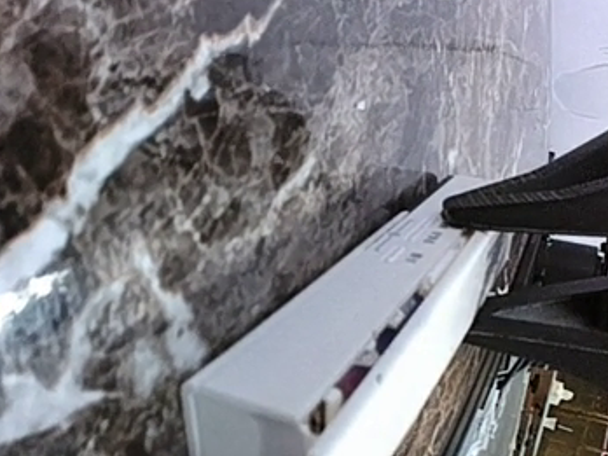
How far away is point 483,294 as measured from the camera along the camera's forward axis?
16.7cm

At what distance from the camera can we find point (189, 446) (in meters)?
0.10

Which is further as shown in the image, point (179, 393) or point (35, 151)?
point (179, 393)

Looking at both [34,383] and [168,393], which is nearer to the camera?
[34,383]

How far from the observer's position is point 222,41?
3.57 inches

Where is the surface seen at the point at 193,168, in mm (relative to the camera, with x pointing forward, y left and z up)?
(88, 16, 9)

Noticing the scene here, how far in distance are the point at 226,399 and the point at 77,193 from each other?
0.04 metres

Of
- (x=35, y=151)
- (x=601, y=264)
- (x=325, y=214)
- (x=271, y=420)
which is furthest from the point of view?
(x=601, y=264)

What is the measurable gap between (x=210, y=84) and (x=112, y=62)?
0.82 inches

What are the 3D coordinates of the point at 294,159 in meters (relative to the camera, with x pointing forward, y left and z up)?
(0.115, 0.002, 0.013)

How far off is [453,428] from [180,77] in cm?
30.4

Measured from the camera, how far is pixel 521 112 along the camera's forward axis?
1.303 feet

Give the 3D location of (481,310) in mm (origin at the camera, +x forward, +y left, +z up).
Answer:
(170, -52, -23)

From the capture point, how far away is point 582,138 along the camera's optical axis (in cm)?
69.3

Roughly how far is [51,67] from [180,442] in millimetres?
63

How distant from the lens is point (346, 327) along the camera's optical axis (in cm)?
10.8

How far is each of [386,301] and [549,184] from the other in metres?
0.08

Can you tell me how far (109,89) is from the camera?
71 millimetres

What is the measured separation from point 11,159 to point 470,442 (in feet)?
1.29

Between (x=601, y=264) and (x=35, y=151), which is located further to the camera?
(x=601, y=264)

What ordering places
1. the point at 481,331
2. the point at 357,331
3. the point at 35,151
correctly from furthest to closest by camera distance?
the point at 481,331
the point at 357,331
the point at 35,151

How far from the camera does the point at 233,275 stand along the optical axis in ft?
0.33

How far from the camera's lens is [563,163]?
0.553ft
